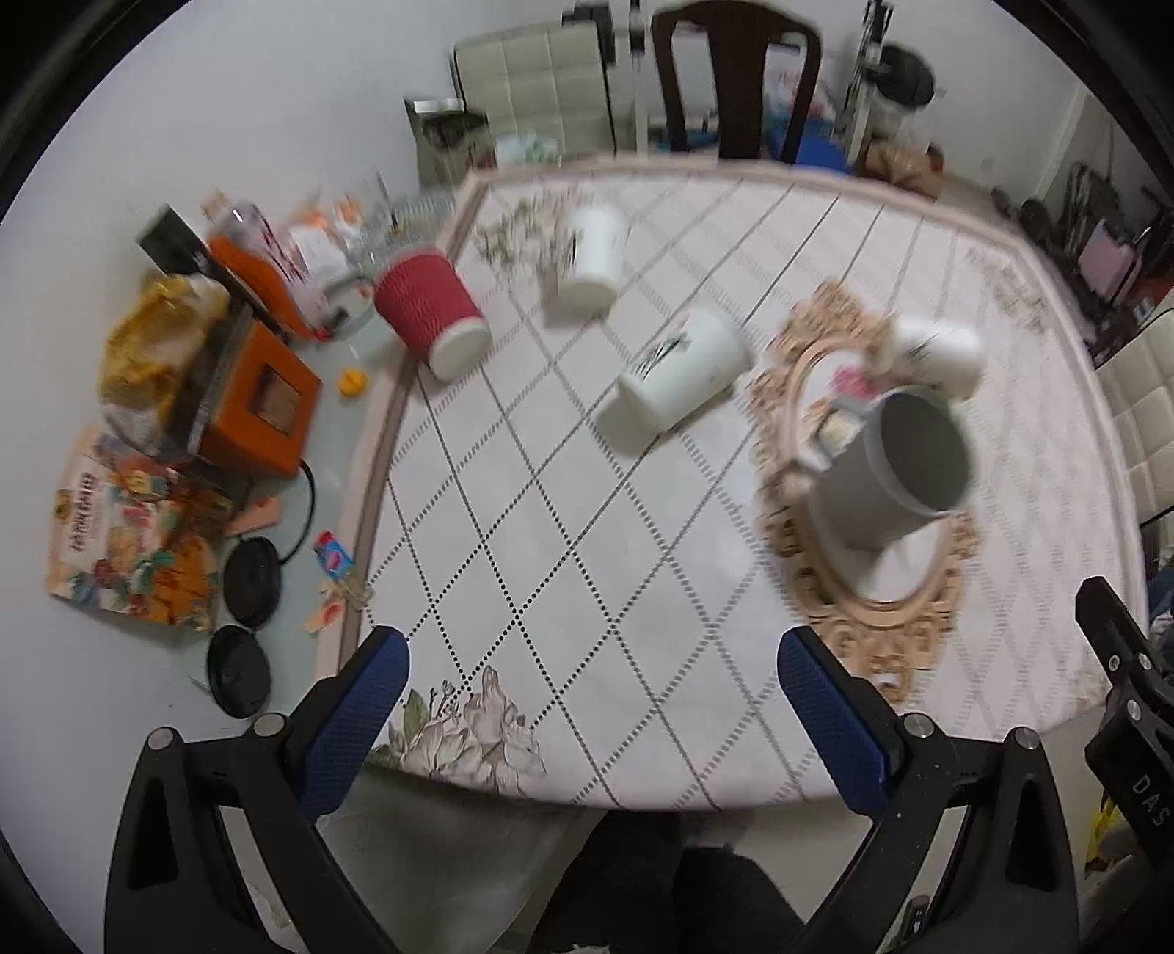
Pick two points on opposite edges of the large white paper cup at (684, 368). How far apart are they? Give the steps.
Real size ~ 5.3 cm
Opposite edges: (660, 339), (709, 398)
Size in the image = sqrt((709 - 660)**2 + (398 - 339)**2) = 77 px
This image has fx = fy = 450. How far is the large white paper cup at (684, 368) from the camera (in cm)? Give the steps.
Depth = focal length * real size / size in the image = 450 * 5.3 / 77 = 31.0 cm
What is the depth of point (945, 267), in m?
0.372
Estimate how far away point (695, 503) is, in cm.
31.7
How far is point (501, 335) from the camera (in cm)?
38.9
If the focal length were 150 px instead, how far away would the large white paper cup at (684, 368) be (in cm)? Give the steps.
Depth = focal length * real size / size in the image = 150 * 5.3 / 77 = 10.3 cm
